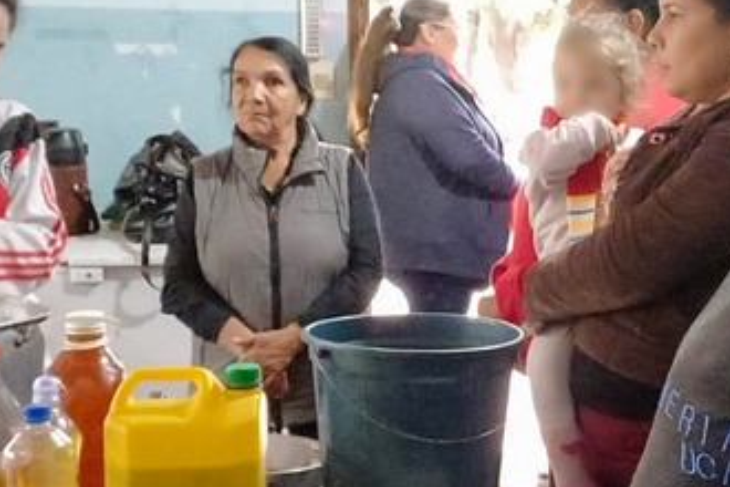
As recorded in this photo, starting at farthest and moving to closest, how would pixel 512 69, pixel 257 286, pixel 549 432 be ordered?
pixel 512 69, pixel 257 286, pixel 549 432

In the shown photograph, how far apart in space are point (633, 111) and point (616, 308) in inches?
30.1

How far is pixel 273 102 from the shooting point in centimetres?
219

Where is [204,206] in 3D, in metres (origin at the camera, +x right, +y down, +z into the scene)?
(-0.29, -0.07, 2.18)

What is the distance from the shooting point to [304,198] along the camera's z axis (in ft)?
7.15

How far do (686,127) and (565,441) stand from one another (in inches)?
19.6

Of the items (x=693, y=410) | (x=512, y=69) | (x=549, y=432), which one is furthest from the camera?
(x=512, y=69)

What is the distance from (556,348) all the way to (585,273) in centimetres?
21

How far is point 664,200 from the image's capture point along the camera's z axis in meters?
1.50

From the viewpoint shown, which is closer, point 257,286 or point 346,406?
point 346,406

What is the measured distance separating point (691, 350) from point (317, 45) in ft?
8.42

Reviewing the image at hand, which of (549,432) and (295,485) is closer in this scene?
(295,485)

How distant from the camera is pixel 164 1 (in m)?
3.49

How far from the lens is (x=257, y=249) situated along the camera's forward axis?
215 centimetres

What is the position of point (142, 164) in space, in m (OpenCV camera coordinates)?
(-0.60, -0.21, 3.22)

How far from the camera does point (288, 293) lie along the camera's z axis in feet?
7.07

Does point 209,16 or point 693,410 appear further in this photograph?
point 209,16

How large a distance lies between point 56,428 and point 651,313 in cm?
80

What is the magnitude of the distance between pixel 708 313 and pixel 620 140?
1002 mm

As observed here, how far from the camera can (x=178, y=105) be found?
3539mm

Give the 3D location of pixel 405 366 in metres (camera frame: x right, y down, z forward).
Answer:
(0.04, 0.12, 1.15)

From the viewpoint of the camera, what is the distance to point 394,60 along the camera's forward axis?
10.9ft

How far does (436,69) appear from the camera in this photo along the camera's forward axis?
130 inches
